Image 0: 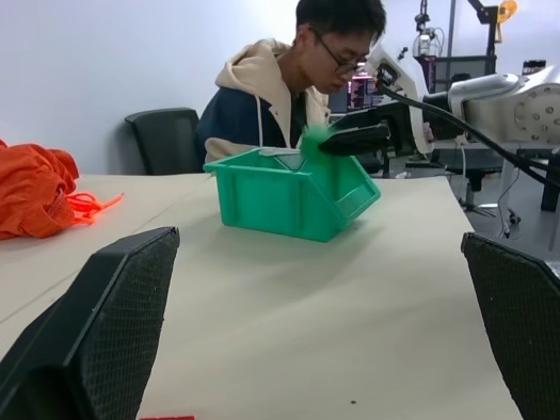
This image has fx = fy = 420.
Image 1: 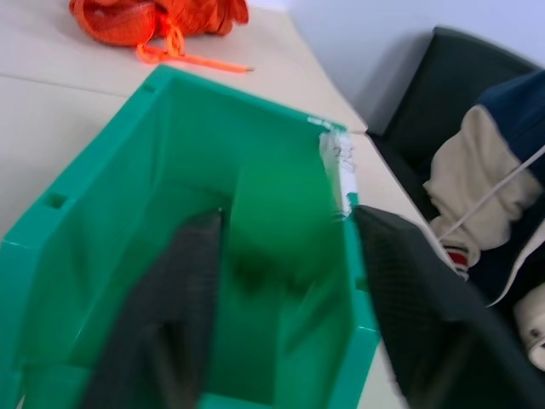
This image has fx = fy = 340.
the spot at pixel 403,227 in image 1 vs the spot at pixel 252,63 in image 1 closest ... The spot at pixel 403,227 in image 1
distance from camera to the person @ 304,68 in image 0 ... 0.914 metres
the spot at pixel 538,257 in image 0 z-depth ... 0.074 metres
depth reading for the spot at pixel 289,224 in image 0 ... 0.486 metres
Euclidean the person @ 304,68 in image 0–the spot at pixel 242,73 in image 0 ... 0.135 metres
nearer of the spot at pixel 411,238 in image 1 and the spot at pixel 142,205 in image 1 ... The spot at pixel 411,238 in image 1
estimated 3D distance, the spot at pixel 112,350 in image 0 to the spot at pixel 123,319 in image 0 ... 0.005 metres
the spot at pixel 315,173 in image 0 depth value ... 0.475 metres
